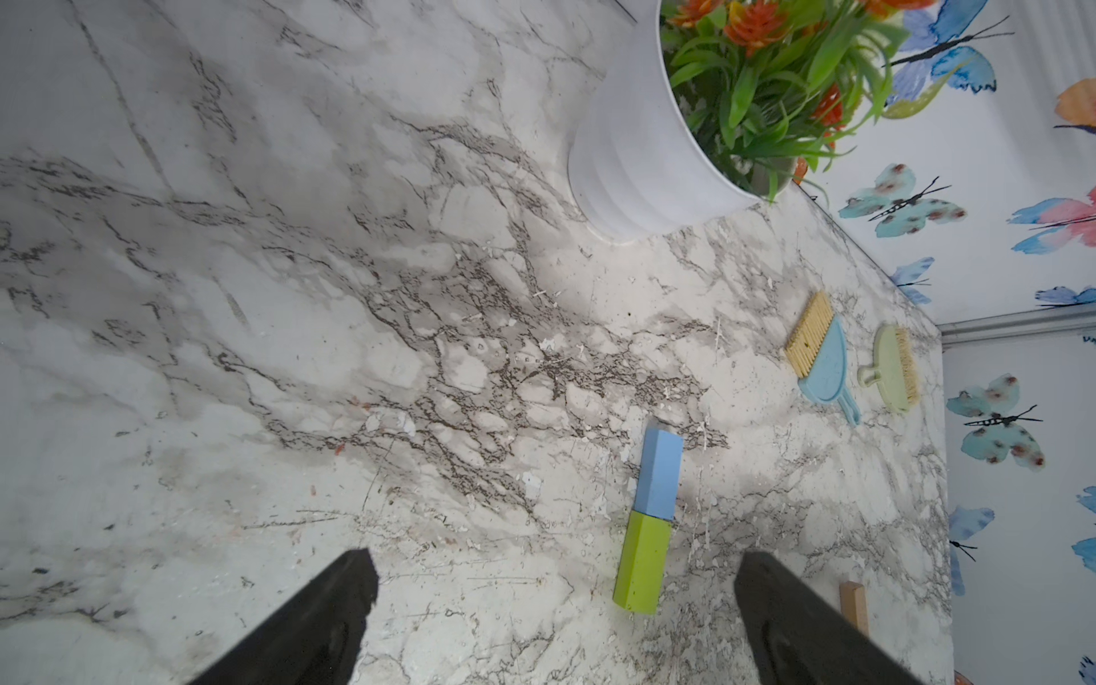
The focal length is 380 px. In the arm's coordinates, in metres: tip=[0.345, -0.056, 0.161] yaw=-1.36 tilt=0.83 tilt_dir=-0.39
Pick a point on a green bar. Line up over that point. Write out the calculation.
Green bar: pixel (643, 561)
Spot straight below the gripper: (417, 488)
Error right in the image ≈ 0.156 m
Error up in the image ≈ -0.056 m
Image right, in the arm's axes = (cos(yaw), sin(yaw)) = (cos(-1.36), sin(-1.36)) = (0.209, -0.978)
Image up, in the arm's axes = (-sin(yaw), cos(yaw)) = (0.978, 0.209)
Move = error right · image right + error up · image up = 0.156 · (0.209, -0.978) + (-0.056) · (0.978, 0.209) = (-0.022, -0.164) m
Target = tip + move = (0.345, -0.056) + (-0.022, -0.164) = (0.323, -0.220) m
Length of the move = √((-0.022)² + (-0.164)²) = 0.165 m
Lined up before moving (within 0.02 m)? 0.165 ≥ 0.02, so no
